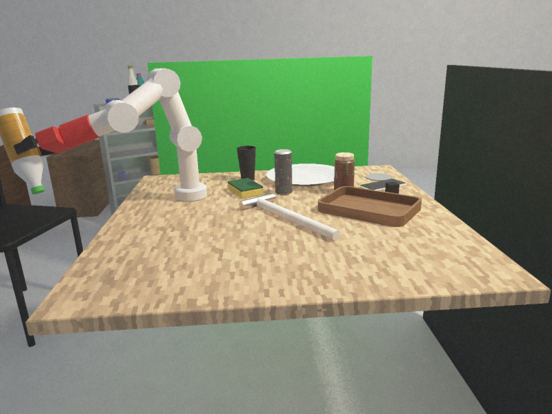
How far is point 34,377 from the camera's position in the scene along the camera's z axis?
1639 mm

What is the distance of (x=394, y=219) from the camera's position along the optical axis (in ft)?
3.568

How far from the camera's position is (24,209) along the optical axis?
2043 mm

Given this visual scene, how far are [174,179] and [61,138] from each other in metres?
0.504

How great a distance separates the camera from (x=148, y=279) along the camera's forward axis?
0.873 m

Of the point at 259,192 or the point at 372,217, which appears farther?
the point at 259,192

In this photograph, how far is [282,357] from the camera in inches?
67.17

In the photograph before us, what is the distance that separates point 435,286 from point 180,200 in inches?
31.07

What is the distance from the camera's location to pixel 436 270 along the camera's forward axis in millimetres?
877

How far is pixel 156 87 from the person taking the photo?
3.873 feet

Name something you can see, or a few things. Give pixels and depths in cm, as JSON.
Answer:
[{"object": "tray", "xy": [370, 203], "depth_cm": 125.2}, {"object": "sponge", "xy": [245, 188], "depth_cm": 134.7}, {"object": "bottle", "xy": [24, 161], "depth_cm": 108.4}, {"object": "can", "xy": [283, 172], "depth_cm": 133.0}]

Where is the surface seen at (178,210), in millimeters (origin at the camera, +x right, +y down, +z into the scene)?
(-278, 9, 1257)

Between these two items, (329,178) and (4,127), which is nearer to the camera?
(4,127)

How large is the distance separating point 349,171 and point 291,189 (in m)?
0.185

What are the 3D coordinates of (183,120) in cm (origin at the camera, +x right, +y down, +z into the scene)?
(-26.5, -24.7, 125.9)

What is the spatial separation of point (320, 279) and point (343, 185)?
536mm

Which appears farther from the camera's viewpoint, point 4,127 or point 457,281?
point 4,127

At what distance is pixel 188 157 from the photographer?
1297mm
